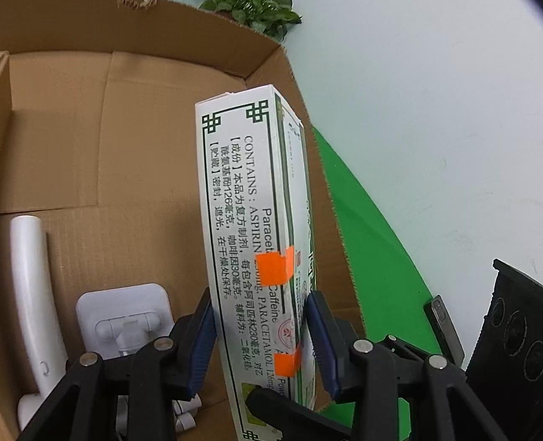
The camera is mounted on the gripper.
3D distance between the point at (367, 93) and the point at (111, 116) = 0.61 meters
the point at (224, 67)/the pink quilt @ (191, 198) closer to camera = No pink quilt in view
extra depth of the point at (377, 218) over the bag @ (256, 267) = Not in this picture
